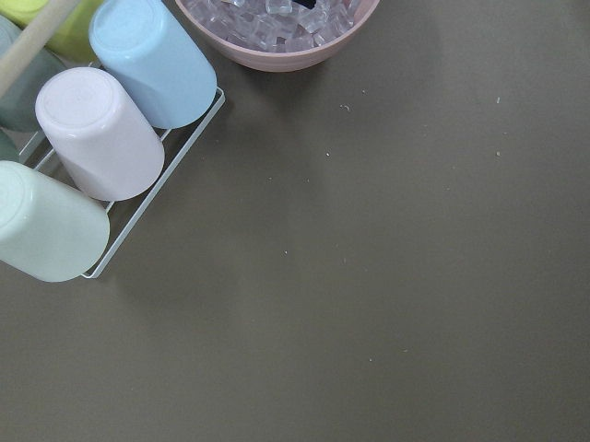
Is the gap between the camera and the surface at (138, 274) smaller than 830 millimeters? yes
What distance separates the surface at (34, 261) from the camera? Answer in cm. about 30 centimeters
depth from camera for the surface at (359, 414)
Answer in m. about 0.41 meters
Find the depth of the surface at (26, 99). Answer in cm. about 32 centimeters
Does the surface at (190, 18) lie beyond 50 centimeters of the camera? no
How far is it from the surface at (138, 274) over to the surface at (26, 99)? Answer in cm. about 18 centimeters
